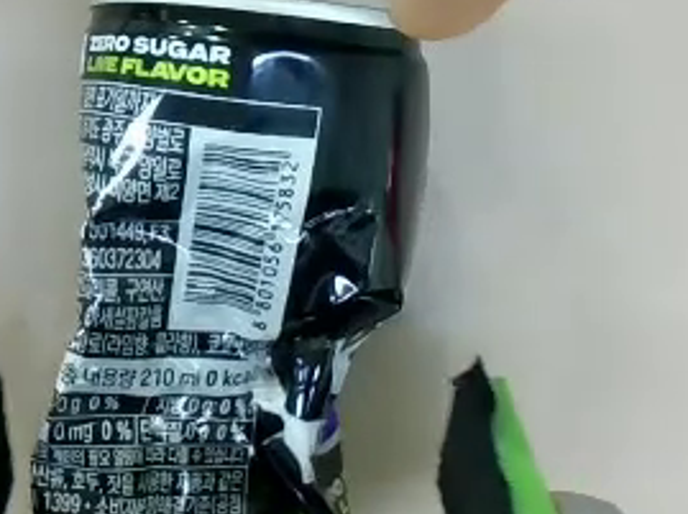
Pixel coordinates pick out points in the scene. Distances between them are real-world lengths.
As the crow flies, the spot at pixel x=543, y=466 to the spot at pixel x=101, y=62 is 4.9in.
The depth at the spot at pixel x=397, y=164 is 5.0in.
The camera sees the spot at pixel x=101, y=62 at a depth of 4.4in.
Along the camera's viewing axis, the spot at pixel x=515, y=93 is 6.8in out.
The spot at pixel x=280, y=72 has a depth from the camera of 4.4in.
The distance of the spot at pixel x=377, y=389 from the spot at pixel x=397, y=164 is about 2.4in.
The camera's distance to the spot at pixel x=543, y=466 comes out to 7.3in.
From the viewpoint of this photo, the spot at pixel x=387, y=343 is 6.8in away.
